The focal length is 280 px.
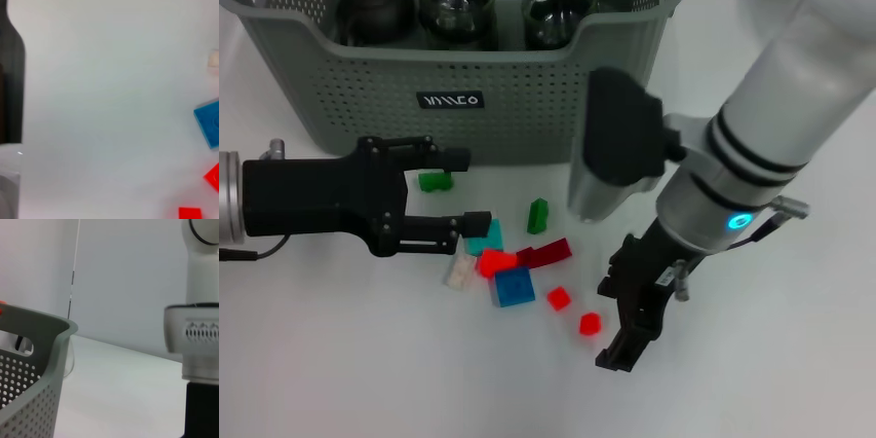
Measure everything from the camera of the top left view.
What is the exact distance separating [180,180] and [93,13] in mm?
171

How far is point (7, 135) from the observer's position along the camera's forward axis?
1.025 m

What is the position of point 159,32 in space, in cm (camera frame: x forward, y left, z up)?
(24.6, -4.4, 6.8)

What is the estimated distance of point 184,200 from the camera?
0.202 meters

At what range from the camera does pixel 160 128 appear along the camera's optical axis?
221 mm

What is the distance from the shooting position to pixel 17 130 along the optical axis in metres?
1.028

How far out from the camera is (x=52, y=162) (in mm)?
232

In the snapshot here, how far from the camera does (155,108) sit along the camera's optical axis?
226mm

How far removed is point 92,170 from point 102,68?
0.295ft

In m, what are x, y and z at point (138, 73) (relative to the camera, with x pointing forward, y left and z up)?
(0.239, -0.025, 0.031)

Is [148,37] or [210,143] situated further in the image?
[148,37]

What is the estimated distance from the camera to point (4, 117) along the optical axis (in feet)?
3.404

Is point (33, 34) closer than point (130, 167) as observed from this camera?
No

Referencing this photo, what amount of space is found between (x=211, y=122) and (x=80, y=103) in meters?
0.109

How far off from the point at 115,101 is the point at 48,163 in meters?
0.077

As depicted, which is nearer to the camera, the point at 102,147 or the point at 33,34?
the point at 102,147

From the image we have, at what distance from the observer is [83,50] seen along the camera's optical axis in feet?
0.846

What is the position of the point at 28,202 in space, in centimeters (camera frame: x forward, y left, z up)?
(22.7, 6.5, -7.5)

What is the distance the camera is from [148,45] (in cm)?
24.4

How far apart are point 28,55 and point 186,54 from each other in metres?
0.148
